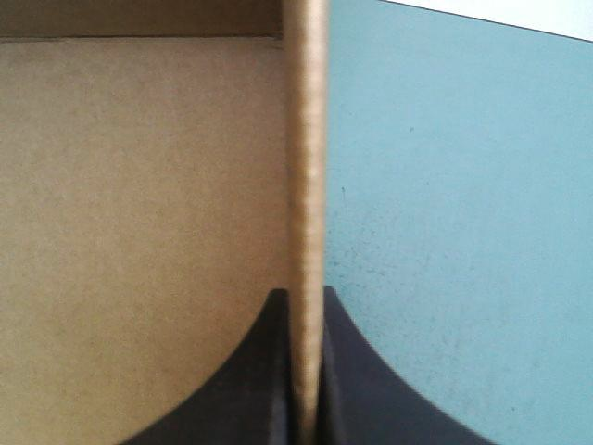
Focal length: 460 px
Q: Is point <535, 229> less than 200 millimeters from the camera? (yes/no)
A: No
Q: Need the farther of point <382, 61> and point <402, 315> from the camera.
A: Between point <382, 61> and point <402, 315>, the more distant from the lens is point <382, 61>.
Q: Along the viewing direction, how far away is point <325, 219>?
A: In this image, the depth of point <325, 219> is roughly 408 millimeters.
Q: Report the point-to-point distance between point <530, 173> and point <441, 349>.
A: Measured in 3D, the distance from point <530, 173> to point <441, 349> is 175 millimeters.
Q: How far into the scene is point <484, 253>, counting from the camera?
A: In this image, the depth of point <484, 253> is roughly 390 millimeters.
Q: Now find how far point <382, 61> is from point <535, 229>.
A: A string stretched from point <535, 229> to point <382, 61> would measure 210 millimeters.
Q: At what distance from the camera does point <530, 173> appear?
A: The distance from the camera to point <530, 173> is 410 millimeters.
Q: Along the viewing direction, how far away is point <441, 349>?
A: Relative to the camera, point <441, 349> sits at a depth of 368 millimeters.
